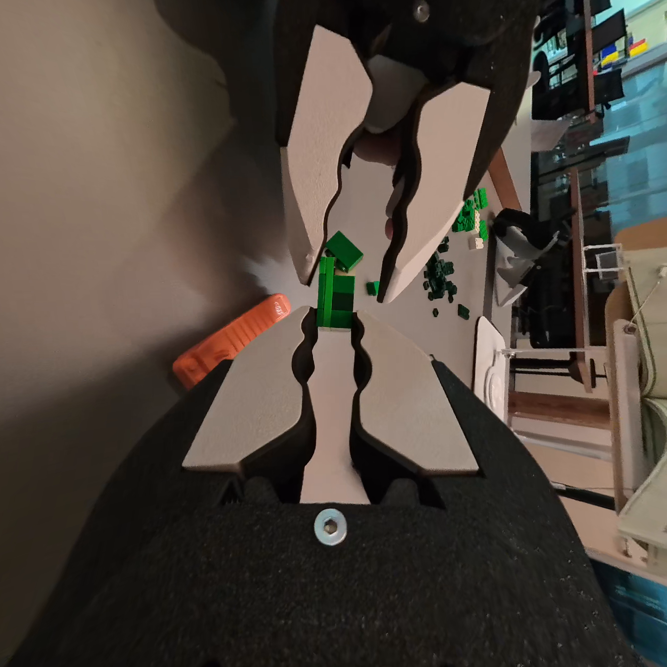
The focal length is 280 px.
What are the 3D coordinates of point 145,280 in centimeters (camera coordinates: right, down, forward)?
(-8.2, -2.3, 12.2)

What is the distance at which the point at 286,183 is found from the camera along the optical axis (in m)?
0.11

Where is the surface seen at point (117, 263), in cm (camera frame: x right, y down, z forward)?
(-8.9, -2.9, 11.5)

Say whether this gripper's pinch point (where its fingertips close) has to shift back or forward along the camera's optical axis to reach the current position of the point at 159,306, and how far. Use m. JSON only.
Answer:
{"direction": "back", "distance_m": 0.018}

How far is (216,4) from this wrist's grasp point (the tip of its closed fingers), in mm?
178

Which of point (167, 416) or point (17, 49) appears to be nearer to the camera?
point (167, 416)

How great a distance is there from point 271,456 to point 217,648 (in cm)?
3.1

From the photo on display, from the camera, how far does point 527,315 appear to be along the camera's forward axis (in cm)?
160.6

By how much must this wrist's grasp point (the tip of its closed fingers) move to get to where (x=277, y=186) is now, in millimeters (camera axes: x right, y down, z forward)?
(-35, -82, 31)

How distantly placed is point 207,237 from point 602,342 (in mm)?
2940

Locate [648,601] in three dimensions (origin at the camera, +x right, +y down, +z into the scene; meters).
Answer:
(2.795, 2.380, 2.481)

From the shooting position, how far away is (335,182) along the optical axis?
114 mm

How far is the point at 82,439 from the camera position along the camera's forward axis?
0.344ft

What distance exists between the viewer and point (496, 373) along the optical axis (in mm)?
472

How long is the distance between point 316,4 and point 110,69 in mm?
88

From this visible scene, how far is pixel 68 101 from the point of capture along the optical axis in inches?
4.16

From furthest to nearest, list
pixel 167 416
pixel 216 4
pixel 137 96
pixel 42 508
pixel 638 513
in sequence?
pixel 638 513 > pixel 216 4 > pixel 137 96 > pixel 42 508 > pixel 167 416

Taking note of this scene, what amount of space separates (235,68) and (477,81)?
0.13m

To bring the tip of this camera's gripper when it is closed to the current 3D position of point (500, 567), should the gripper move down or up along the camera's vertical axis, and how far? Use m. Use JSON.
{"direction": "down", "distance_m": 0.047}

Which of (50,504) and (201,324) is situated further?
(201,324)

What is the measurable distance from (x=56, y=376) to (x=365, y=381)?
0.363 feet

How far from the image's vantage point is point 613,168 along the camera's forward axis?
3691 mm

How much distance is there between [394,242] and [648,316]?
0.41 m

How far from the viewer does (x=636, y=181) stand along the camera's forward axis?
3489 mm

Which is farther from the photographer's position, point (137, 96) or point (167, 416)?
point (137, 96)

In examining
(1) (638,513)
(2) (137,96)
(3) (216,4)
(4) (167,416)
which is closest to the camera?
(4) (167,416)

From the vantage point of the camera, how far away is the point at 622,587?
257.8 centimetres
